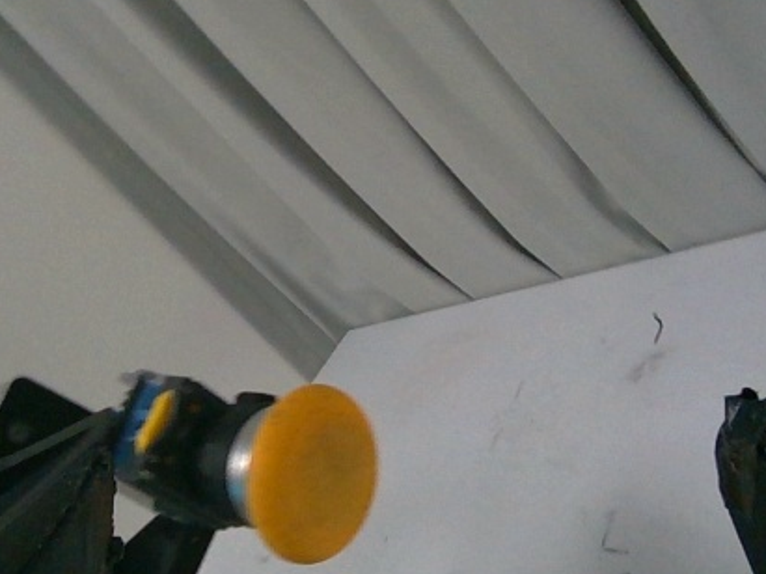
The approach-axis offset between the TCP and the cap at (312, 470) is 4.6 centimeters.
To be in line with the cap at (312, 470), the fingertips should slide 1.2 centimeters to the left.
